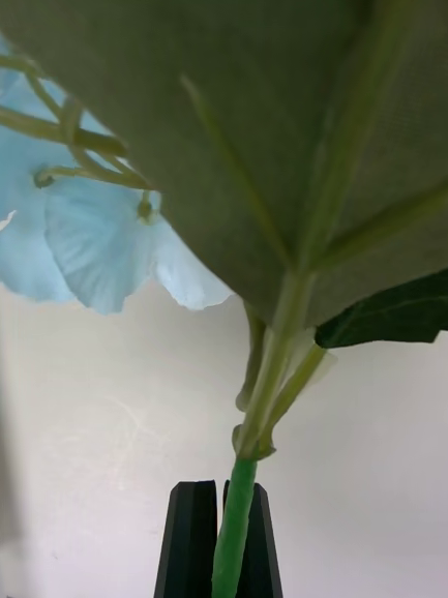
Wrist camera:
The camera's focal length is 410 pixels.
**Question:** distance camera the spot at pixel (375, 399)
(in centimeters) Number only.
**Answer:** 27.8

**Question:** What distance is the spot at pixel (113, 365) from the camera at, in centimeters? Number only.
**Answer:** 26.7

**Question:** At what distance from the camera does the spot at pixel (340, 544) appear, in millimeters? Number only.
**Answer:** 308

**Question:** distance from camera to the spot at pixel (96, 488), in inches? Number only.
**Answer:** 11.4

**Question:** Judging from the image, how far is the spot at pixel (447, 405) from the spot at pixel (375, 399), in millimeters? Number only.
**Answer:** 51

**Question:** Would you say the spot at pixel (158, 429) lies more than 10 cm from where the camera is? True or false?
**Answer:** true

